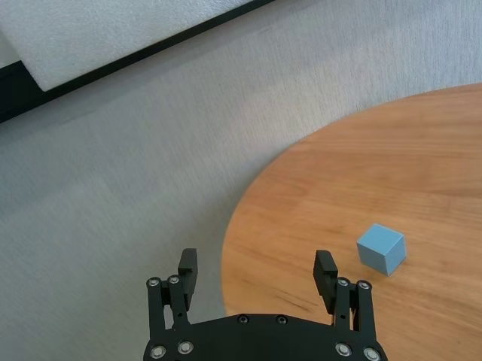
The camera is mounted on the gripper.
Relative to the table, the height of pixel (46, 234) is 3 inches.
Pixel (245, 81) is 6 inches above the table.
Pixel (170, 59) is 9 inches above the table.
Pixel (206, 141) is 3 inches above the table.
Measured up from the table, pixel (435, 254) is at 0 inches.
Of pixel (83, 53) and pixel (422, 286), pixel (83, 53) is higher.
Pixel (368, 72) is 2 inches above the table.
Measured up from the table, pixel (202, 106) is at 5 inches.
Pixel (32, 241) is 3 inches above the table.
